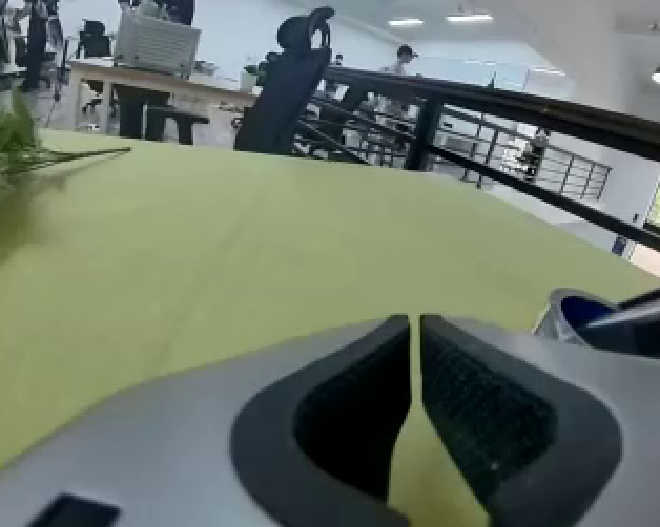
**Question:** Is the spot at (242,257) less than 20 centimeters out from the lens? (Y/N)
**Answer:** N

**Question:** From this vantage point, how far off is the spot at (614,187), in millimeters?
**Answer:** 4114

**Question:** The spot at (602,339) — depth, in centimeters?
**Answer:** 15.0

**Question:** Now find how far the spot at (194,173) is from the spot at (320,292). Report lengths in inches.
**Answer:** 9.2

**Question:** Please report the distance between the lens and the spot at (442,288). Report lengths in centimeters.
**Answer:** 25.8

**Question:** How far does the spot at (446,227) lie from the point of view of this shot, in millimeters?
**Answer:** 389

